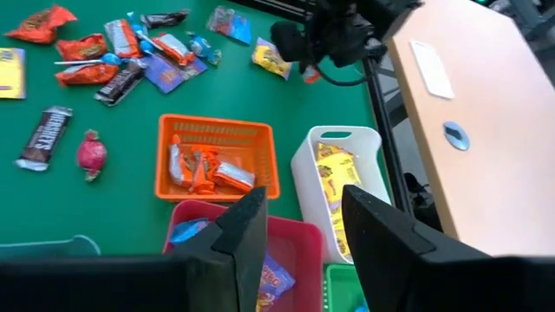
On screen, must the white bin seen at column 361, row 143 move down or up to reach the red bin seen at column 296, row 243? down
What horizontal direction, left or right, takes the orange bin seen at column 241, row 139 to the white bin seen at column 361, row 143 in this picture? right
how far and which way, in camera directions (left/right, up/down, forward/back), is the red bin seen at column 296, row 243 from the orange bin seen at column 241, row 139? Give it in millimeters. Count left and up and forward as positive. [-80, -149, -23]
